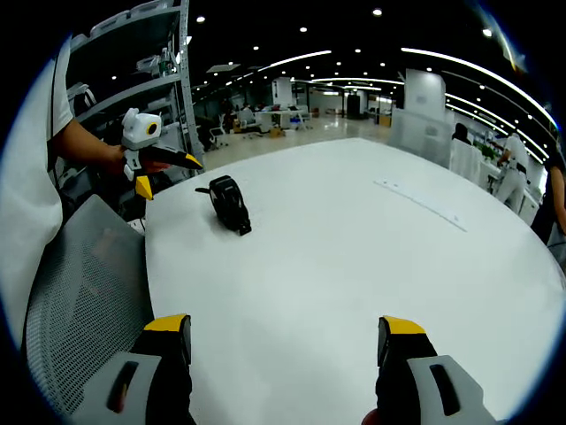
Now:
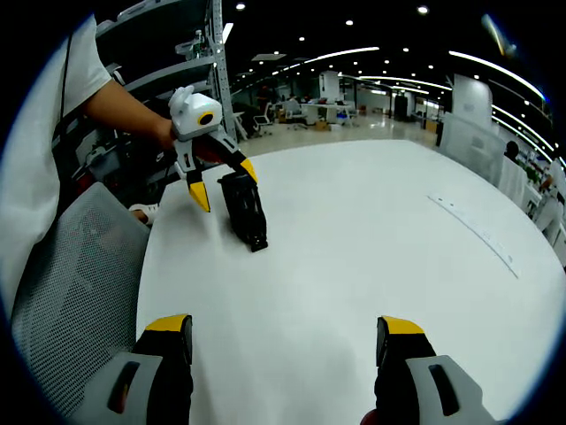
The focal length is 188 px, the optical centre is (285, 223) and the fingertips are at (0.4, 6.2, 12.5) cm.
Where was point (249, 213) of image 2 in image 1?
[235, 209]
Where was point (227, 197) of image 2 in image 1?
[214, 201]
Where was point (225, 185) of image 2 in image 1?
[214, 189]
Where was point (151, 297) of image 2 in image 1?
[162, 296]
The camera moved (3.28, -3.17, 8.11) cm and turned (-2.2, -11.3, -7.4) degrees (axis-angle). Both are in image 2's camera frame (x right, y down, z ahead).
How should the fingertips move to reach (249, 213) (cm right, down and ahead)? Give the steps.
Match in image 1: (235, 209)
Lens distortion: small
With the camera's turn undone = (235, 209) rotated by (2.2, 11.3, 7.4) degrees = (276, 198)
Parallax in x = 276 − 249 = 27 px
Pixels from centre = 276 − 285 = -9 px
Depth = (focal length × move right − pixels from centre × move ahead) ÷ parallax = (188 × 3.28 − (-9) × 8.11) ÷ 27 = (616.64 − (-72.99)) ÷ 27 = 689.63 ÷ 27 = 25.5 cm
Right of the camera = (x − centre x) × depth ÷ focal length = (249 − 285) × 25.5 ÷ 188 = -4.9 cm
Down from the camera = (y − centre y) × depth ÷ focal length = (213 − 223) × 25.5 ÷ 188 = -1.4 cm
Offset = (right, down, depth) − fingertips = (-4.9, -1.4, 25.5) − (0.4, 6.2, 12.5) = (-5.3, -7.6, 13.0) cm
Is that point where the fingertips would close? no
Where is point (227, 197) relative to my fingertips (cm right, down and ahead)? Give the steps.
Match in image 1: (214, 201)
Lens distortion: small
With the camera's turn undone = (214, 201) rotated by (2.2, 11.3, 7.4) degrees = (257, 189)
Parallax in x = 257 − 227 = 30 px
Pixels from centre = 257 − 285 = -28 px
Depth = (focal length × move right − pixels from centre × move ahead) ÷ parallax = (188 × 3.28 − (-28) × 8.11) ÷ 30 = (616.64 − (-227.08)) ÷ 30 = 843.72 ÷ 30 = 28.1 cm
Right of the camera ≈ -9.0 cm
Down from the camera ≈ -4.1 cm
Offset = (right, down, depth) − fingertips = (-9.0, -4.1, 28.1) − (0.4, 6.2, 12.5) = (-9.4, -10.3, 15.6) cm
Is that point where the fingertips would close? no
